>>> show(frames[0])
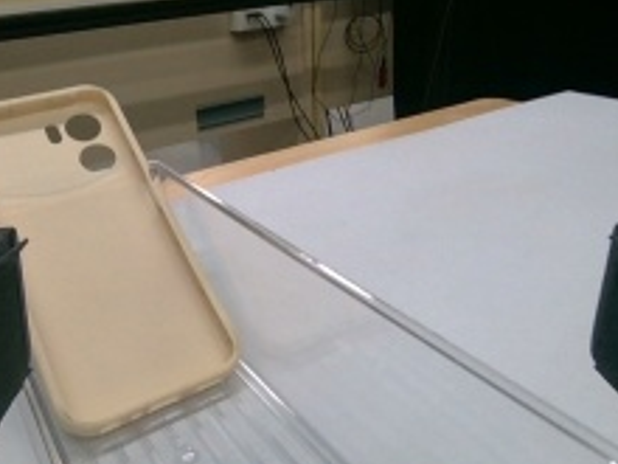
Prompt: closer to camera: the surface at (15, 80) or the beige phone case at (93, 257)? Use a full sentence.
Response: Weighing the surface at (15, 80) against the beige phone case at (93, 257) for camera distance, the nearer is the beige phone case at (93, 257).

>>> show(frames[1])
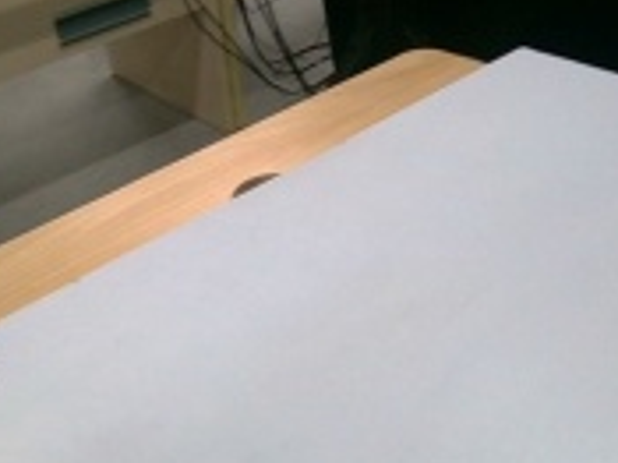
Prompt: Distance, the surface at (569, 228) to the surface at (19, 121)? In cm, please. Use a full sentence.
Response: Going straight from the surface at (569, 228) to the surface at (19, 121) covers 182.2cm.

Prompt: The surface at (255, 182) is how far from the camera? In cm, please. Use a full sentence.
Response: The surface at (255, 182) has a depth from the camera of 52.1cm.

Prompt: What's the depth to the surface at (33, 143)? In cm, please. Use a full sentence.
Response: The distance from the camera to the surface at (33, 143) is 187.4cm.

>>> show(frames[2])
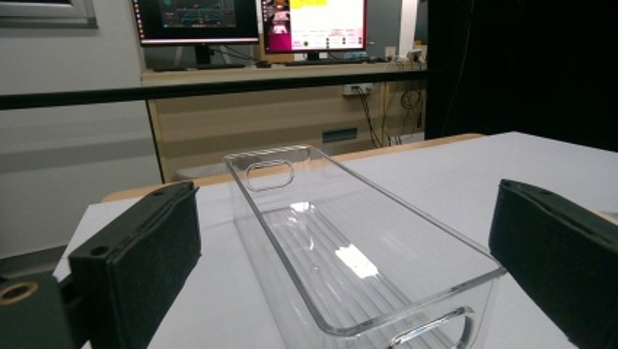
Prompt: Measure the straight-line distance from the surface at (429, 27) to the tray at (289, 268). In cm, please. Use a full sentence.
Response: The distance separating the surface at (429, 27) and the tray at (289, 268) is roughly 159.1cm.

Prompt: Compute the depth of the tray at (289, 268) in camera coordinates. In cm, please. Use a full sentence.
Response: The tray at (289, 268) is at a depth of 15.2cm.

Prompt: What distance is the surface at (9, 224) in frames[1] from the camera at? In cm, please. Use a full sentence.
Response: The surface at (9, 224) in frames[1] sits 159.5cm from the camera.

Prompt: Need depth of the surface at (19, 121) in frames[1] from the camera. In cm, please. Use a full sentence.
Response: The surface at (19, 121) in frames[1] is at a depth of 197.5cm.

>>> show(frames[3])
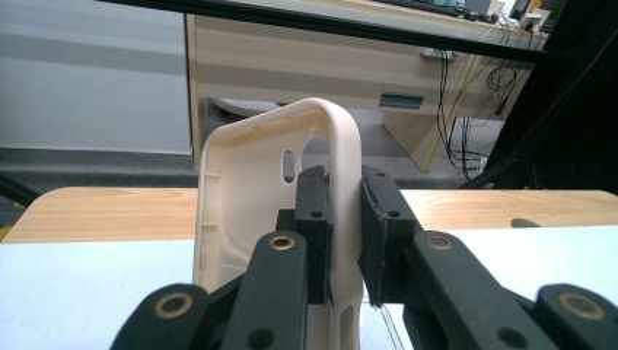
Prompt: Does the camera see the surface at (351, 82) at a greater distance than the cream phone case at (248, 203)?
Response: yes

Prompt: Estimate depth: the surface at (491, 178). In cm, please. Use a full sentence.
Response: The camera is separated from the surface at (491, 178) by 142.1cm.

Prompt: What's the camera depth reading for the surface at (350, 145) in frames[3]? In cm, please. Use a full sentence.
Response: The estimated depth of the surface at (350, 145) in frames[3] from the camera is 9.7cm.

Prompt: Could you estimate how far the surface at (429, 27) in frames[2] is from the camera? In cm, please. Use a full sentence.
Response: The distance between the lens and the surface at (429, 27) in frames[2] is 145.2cm.

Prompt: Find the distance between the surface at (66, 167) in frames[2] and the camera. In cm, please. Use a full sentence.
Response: Relative to the camera, the surface at (66, 167) in frames[2] sits at a depth of 124.3cm.

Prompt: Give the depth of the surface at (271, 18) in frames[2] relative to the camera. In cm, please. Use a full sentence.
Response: The scene depth at the surface at (271, 18) in frames[2] is 175.6cm.

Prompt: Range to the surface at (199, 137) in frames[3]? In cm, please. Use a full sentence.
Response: Relative to the camera, the surface at (199, 137) in frames[3] sits at a depth of 133.2cm.

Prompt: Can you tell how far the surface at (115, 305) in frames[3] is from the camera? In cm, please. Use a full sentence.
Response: From where the picture was taken, the surface at (115, 305) in frames[3] is about 20.9cm away.

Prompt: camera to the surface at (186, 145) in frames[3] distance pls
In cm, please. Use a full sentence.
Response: The estimated depth of the surface at (186, 145) in frames[3] from the camera is 133.0cm.

